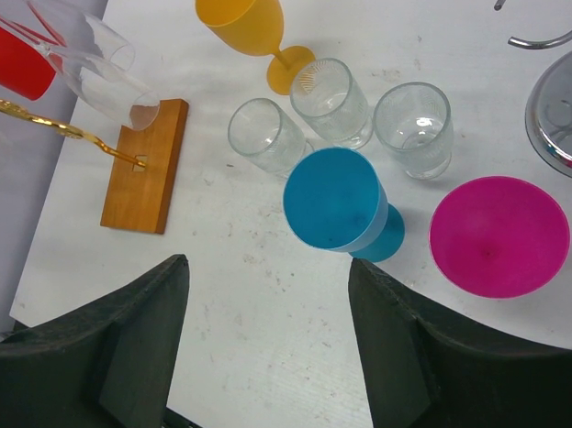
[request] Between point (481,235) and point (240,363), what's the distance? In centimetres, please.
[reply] It comes to 32.5 cm.
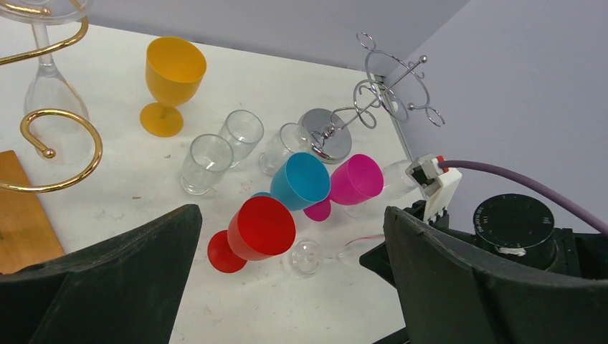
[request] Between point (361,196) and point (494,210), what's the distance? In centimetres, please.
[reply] It comes to 28.1 cm.
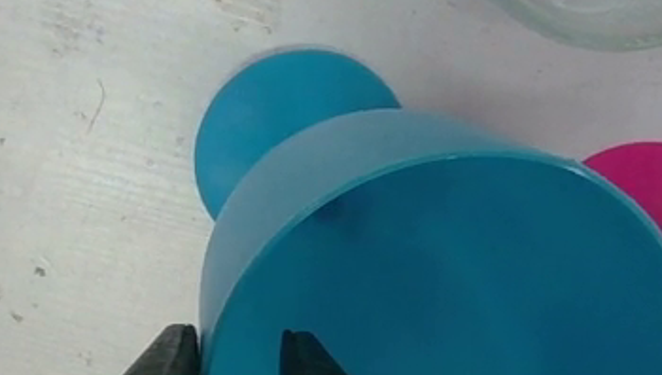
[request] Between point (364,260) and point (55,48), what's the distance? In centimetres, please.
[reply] It comes to 15.1 cm.
